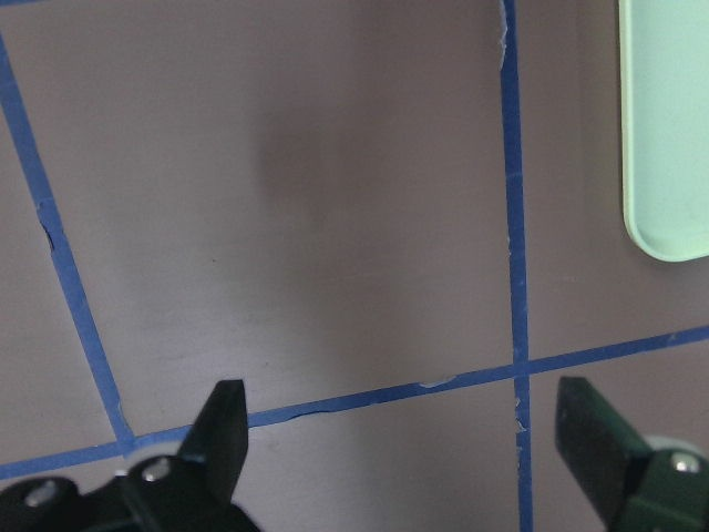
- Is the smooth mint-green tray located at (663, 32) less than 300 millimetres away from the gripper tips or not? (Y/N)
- Y
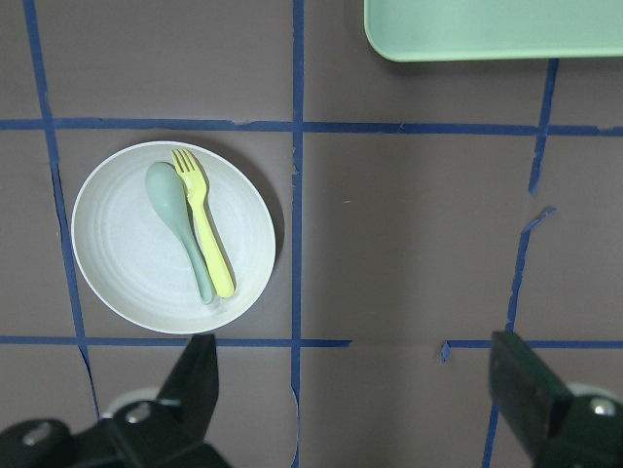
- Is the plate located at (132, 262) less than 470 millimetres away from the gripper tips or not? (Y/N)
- Y
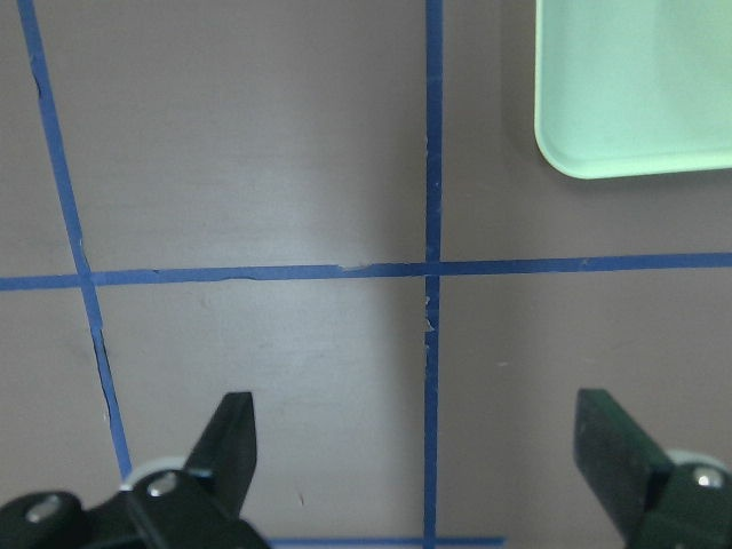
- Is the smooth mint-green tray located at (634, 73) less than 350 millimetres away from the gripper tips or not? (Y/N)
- Y
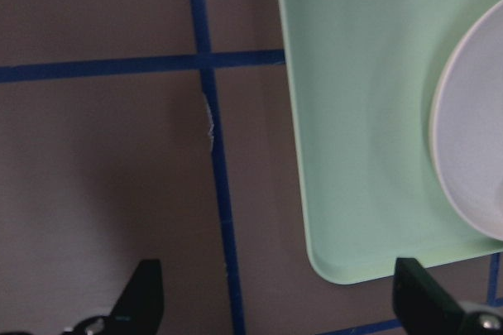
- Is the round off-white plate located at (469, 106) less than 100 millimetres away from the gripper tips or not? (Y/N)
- N
